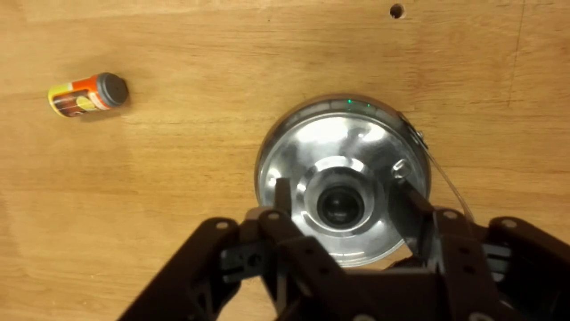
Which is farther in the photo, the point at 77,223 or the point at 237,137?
the point at 77,223

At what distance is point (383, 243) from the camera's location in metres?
0.184

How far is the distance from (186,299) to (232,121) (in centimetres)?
20.5

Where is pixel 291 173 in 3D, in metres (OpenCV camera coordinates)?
(0.003, 0.006, 0.179)

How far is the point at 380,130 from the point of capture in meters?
0.170

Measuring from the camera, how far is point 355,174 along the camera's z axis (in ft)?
0.560

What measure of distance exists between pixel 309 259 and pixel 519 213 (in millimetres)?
238

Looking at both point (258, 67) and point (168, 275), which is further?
point (258, 67)

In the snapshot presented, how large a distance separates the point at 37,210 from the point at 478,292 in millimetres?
397

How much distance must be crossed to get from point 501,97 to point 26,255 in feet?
1.553

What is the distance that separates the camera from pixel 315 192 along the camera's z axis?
0.175 metres

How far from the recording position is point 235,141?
0.278 meters

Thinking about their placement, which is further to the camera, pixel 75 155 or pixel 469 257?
pixel 75 155

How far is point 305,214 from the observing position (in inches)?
7.12

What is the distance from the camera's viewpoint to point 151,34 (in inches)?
10.47

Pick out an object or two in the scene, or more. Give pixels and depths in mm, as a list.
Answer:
- knob (341,207): 172 mm
- lid (320,134): 173 mm

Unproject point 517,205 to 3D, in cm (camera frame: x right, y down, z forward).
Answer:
(17.8, 3.3, 25.2)

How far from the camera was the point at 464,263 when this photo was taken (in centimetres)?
9.0
